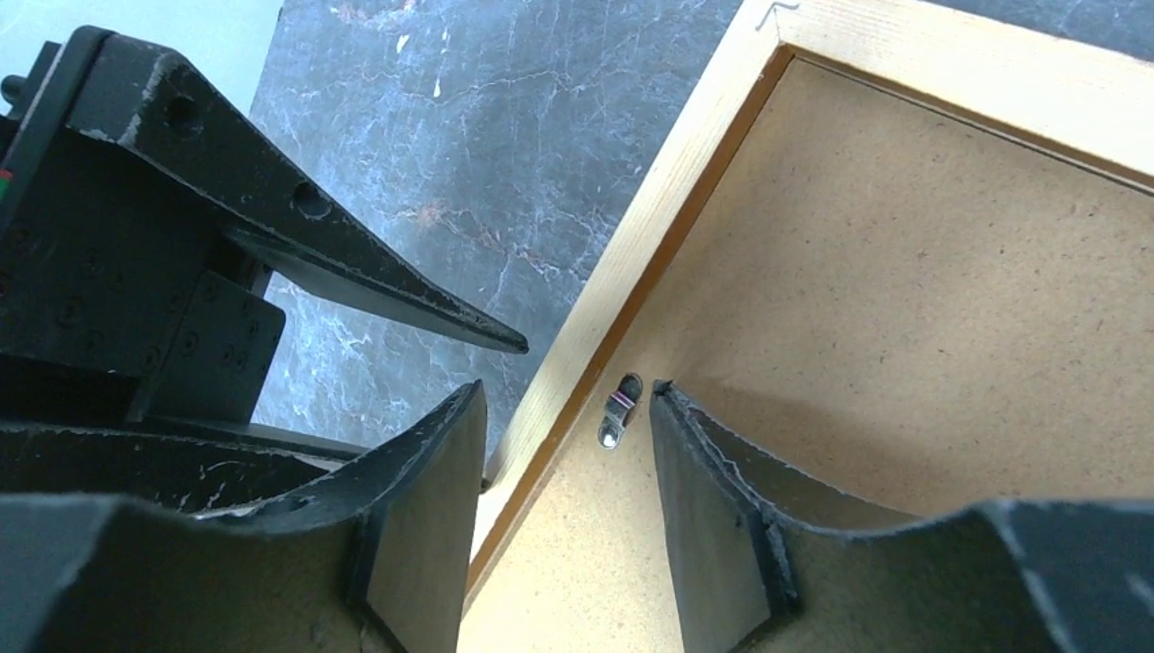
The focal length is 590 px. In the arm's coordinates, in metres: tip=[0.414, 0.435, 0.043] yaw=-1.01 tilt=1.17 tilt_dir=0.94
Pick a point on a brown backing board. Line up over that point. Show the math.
Brown backing board: pixel (896, 313)
Going straight down, the gripper lands at: (616, 396)
Error right in the image ≈ 0.073 m
Error up in the image ≈ 0.016 m
Image right, in the arm's axes = (cos(yaw), sin(yaw)) = (cos(-1.01), sin(-1.01)) = (0.532, -0.847)
Image up, in the arm's axes = (-sin(yaw), cos(yaw)) = (0.847, 0.532)
Move = error right × image right + error up × image up = 0.073 × (0.532, -0.847) + 0.016 × (0.847, 0.532) = (0.052, -0.053) m
Target = tip + move = (0.414, 0.435) + (0.052, -0.053) = (0.466, 0.382) m
Length of the move = √(0.052² + (-0.053)²) = 0.074 m
Lined up already (within 0.02 m)? 0.074 ≥ 0.02, so no
